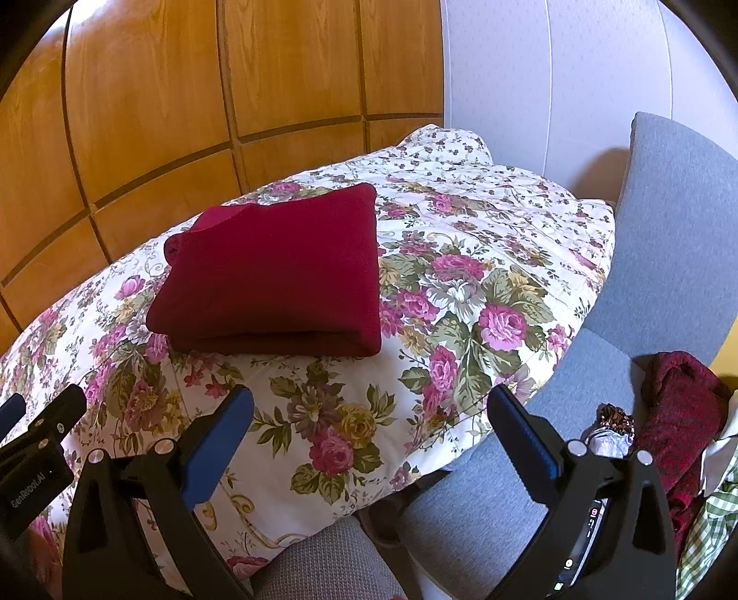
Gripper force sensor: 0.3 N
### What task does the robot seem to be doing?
Folding clothes

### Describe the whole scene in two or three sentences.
A folded dark red cloth item lies on a surface covered with a white fabric printed with pink and yellow flowers. Behind it are wood panels and a pale wall, and to the right is a grey-blue upholstered chair with a dark red fabric item, a checked cloth and a few other things on it. Black gripper fingers with blue pads reach in from the bottom of the view.

### Could you figure out which of the spot at (366, 224) and the spot at (443, 451) is farther away? Answer in JSON.
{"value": "spot at (366, 224)"}

### Which is farther from the spot the photo was taken from, the spot at (371, 293) or the spot at (465, 320)? Answer in JSON.
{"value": "spot at (465, 320)"}

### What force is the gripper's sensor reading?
0.3 N

### What's nearer the camera in this picture, the spot at (517, 516) or the folded red garment seen at (277, 273)? Answer in JSON.
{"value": "folded red garment seen at (277, 273)"}

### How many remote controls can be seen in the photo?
One

